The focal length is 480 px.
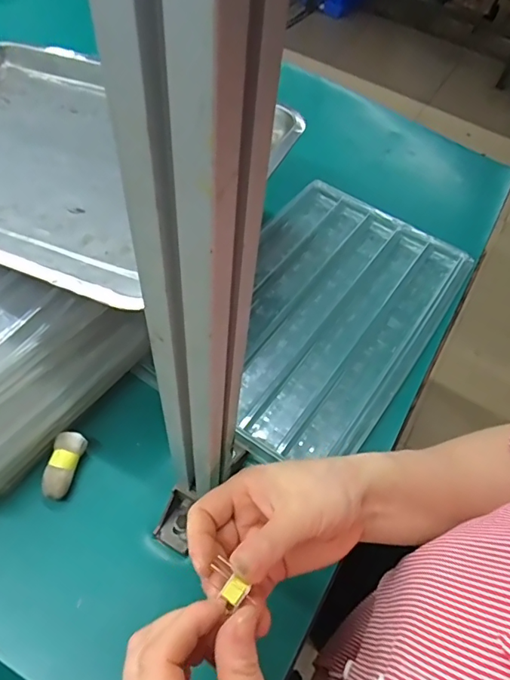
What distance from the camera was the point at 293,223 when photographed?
55.4cm

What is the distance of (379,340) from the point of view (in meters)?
0.470

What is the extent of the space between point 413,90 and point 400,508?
2.361 meters

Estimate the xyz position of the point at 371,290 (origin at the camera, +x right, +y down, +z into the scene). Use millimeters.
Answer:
(122, -52, 507)

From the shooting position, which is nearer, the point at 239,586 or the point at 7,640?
the point at 239,586

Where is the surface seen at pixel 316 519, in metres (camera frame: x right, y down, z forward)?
(0.033, 0.098, 0.262)

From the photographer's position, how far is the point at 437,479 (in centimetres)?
31.3

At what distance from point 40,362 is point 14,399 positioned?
0.105 ft

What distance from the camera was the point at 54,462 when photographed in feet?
1.226

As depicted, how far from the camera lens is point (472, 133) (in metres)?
2.104

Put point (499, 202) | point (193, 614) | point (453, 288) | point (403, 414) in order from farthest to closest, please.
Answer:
point (499, 202), point (453, 288), point (403, 414), point (193, 614)

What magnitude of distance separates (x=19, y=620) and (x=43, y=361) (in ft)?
0.592

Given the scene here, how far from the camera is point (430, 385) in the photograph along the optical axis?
1.335 metres

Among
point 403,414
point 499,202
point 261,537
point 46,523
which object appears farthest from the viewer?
point 499,202

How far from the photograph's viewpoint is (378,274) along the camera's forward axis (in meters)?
0.514

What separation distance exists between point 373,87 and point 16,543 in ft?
7.742

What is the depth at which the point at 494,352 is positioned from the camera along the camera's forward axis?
1399 mm

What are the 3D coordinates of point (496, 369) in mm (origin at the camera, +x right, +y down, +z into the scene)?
(687, 85, 1379)

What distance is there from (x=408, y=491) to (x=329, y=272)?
27.1 centimetres

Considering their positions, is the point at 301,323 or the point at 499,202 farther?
the point at 499,202

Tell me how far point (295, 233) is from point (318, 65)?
2046 mm

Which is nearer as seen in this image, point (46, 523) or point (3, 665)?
point (3, 665)

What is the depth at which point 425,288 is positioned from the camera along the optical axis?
51.4cm
